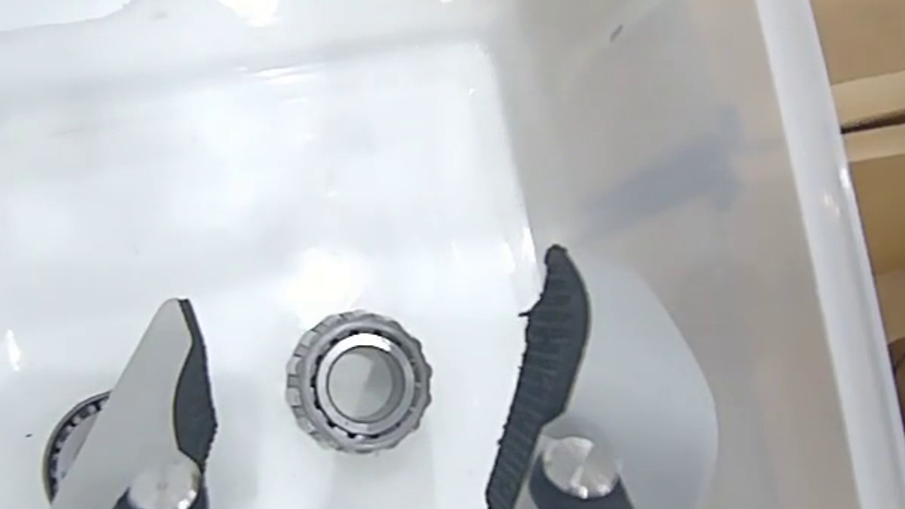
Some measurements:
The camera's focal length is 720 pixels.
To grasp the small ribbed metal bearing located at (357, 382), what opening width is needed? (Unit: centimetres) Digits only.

3.7

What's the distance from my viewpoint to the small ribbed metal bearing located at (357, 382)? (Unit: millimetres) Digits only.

192

